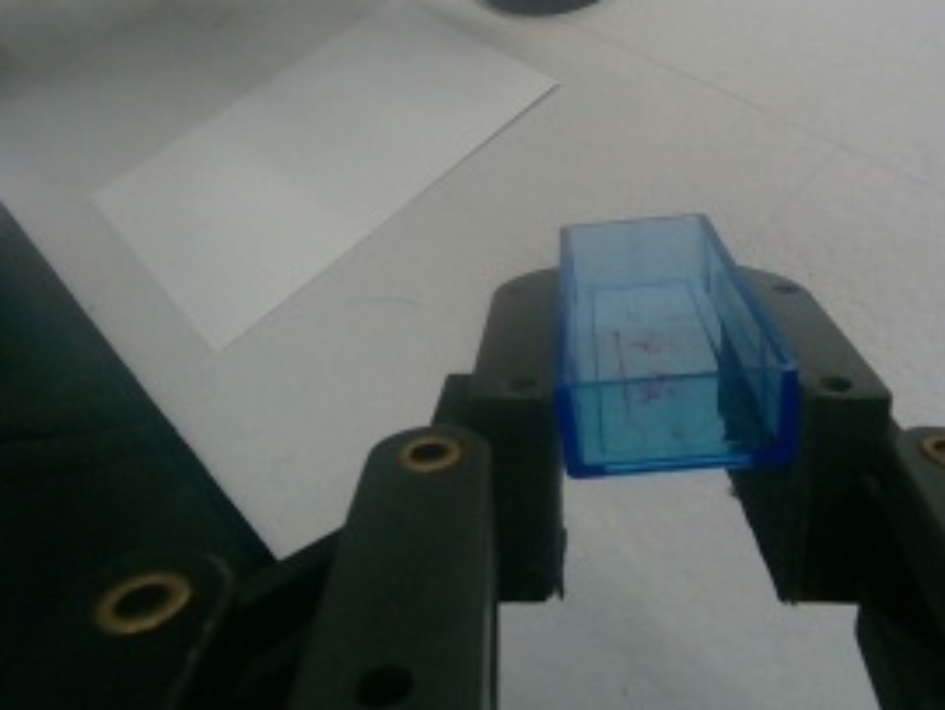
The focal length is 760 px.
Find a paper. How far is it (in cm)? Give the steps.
Pixel: (250, 204)
Edges: (155, 274), (461, 35)
Span in the image = √((461 − 155)² + (274 − 35)²) = 388 px
Physical span ≈ 14.5 cm
Depth = focal length × physical span ÷ span in the image = 760 × 14.5 ÷ 388 = 28.4 cm
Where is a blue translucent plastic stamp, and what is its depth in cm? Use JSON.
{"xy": [677, 375], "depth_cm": 7.8}
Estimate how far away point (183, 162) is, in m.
0.29
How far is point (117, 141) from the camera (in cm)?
30.1
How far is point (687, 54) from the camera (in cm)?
28.0
